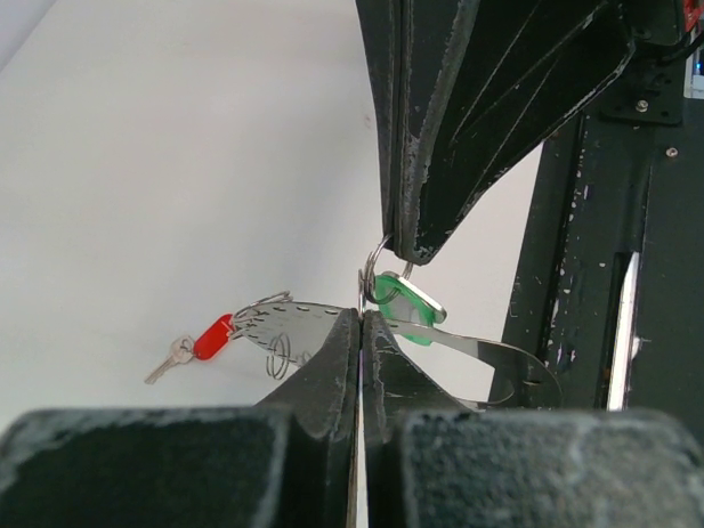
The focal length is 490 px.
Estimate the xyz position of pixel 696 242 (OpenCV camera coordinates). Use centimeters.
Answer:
(28.4, -1.8, 39.2)

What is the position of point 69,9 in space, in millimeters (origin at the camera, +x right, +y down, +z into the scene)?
(-399, -359, 696)

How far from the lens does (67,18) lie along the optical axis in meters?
0.687

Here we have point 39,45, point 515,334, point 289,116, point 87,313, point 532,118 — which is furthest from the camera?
point 39,45

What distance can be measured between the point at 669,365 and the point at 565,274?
10.1 centimetres

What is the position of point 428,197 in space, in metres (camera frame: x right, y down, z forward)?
(0.020, -0.017, 0.128)

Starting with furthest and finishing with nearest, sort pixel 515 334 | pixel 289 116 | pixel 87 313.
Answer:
pixel 289 116, pixel 87 313, pixel 515 334

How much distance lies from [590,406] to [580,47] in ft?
1.015

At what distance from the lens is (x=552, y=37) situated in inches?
4.50

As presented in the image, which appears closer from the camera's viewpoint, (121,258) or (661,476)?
(661,476)

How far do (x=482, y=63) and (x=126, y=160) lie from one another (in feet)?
1.745

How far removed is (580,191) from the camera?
0.431 m

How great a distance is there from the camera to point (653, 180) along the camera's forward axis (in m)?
0.421

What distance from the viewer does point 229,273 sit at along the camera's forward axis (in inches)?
18.40

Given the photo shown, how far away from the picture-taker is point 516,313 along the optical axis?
15.85 inches

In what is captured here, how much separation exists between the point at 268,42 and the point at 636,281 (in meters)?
0.481

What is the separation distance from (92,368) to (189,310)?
0.331ft

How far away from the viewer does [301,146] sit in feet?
1.694

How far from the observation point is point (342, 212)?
0.472 metres

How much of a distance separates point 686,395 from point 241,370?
1.141ft

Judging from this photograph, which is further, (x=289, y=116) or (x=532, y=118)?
(x=289, y=116)

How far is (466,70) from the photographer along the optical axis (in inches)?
4.11

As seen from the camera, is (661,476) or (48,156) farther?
(48,156)
